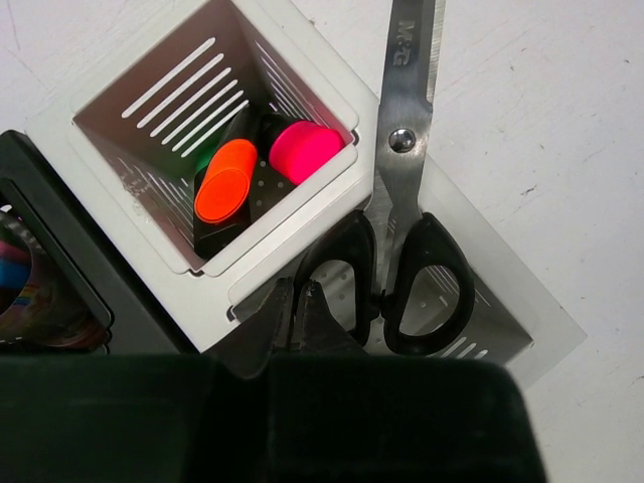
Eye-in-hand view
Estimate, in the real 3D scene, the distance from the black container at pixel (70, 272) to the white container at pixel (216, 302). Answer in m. Roughly 0.054 m.
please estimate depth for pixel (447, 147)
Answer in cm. Close to 26.7 cm.
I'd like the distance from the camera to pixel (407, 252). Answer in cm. Looks like 12.1 cm.
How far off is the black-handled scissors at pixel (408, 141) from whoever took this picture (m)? Roughly 0.103 m from the viewpoint.
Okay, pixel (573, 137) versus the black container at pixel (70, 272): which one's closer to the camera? The black container at pixel (70, 272) is the nearer one.
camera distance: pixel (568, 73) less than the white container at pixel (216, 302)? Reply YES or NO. NO.
